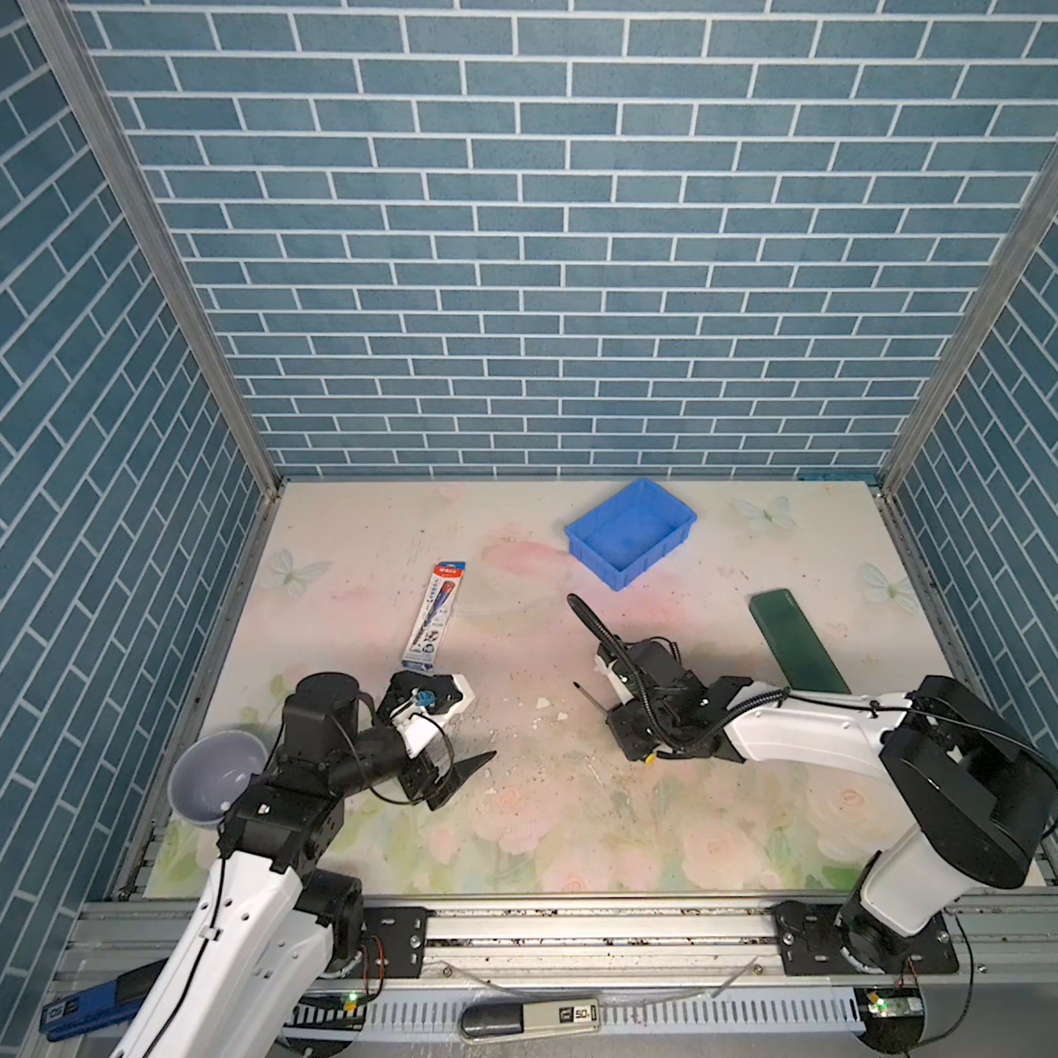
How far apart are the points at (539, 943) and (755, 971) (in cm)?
24.8
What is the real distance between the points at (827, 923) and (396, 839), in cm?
53.4
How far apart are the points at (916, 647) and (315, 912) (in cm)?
90.9
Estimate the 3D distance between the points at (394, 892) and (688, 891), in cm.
36.1
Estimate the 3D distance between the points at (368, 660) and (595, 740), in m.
0.364
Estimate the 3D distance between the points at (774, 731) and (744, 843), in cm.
31.7
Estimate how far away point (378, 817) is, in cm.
84.9
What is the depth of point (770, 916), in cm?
78.6
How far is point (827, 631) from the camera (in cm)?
103.4
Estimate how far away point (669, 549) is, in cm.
111.2
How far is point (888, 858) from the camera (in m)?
0.610
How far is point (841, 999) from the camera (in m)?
0.726
